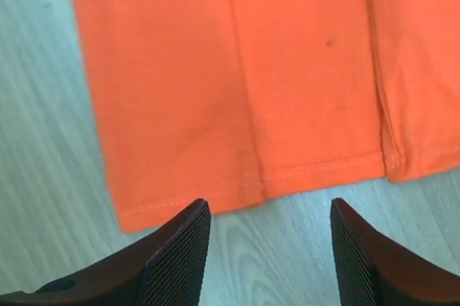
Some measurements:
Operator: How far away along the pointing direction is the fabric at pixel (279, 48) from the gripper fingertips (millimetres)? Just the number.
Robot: 130
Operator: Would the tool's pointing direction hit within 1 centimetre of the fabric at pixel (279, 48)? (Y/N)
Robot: N
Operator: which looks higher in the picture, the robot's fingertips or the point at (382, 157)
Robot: the point at (382, 157)
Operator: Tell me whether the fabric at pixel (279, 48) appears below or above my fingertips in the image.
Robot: above
